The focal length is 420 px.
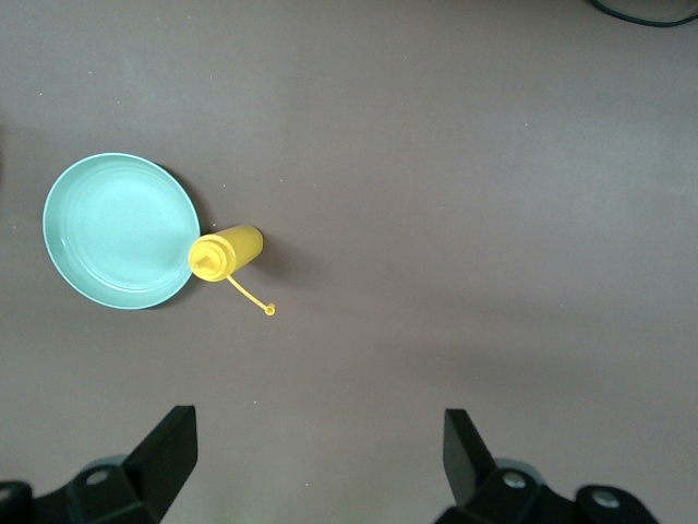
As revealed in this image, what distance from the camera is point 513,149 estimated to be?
531 millimetres

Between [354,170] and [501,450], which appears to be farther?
[501,450]

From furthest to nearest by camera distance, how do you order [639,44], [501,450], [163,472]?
[501,450] → [639,44] → [163,472]

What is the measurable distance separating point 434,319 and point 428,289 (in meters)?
0.042

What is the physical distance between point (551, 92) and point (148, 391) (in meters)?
0.670

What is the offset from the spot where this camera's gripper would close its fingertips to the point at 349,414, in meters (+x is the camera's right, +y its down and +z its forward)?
(0.008, 0.155, 0.438)

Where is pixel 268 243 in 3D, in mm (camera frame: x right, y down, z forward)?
(-109, -26, 555)

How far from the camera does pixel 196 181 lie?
54.0 cm

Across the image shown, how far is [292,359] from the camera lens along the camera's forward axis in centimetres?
58.6

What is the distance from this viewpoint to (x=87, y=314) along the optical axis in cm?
57.6

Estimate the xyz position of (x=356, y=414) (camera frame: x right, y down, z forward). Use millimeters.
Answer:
(6, 214, 601)

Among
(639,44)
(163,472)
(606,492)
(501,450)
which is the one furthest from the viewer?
(501,450)

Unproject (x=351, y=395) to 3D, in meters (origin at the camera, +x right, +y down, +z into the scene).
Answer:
(0.000, 0.186, 0.596)

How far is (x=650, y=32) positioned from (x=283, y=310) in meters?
0.573

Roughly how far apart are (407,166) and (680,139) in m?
0.346

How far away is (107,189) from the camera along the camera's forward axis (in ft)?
1.754

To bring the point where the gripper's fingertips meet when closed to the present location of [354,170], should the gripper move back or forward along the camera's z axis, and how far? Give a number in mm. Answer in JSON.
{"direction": "forward", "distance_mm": 372}

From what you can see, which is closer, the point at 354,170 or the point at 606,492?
the point at 606,492

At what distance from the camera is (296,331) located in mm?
578

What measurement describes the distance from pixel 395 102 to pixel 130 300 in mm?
426

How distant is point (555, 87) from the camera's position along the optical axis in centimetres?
51.7

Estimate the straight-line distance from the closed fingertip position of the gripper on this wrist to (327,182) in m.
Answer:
0.410

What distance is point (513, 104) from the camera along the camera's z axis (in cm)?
52.1

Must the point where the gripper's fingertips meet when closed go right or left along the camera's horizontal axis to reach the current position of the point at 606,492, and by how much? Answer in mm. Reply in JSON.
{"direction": "right", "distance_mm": 69}

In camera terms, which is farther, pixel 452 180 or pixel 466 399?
pixel 466 399

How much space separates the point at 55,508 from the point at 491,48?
57.2cm

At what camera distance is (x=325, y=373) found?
590 mm
